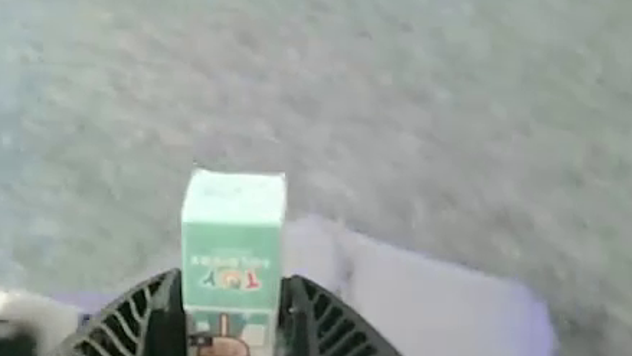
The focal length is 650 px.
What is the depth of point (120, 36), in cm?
51.0
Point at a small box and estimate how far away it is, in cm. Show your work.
Location: (231, 209)
Opposite edges: (187, 322), (276, 327)
Apparent size = sqrt((276 - 187)^2 + (327 - 322)^2) = 89 px
Actual size: about 1.7 cm
Depth = focal length * actual size / apparent size = 650 * 1.7 / 89 = 12.4 cm
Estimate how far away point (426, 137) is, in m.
0.39
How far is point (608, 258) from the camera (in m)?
0.33
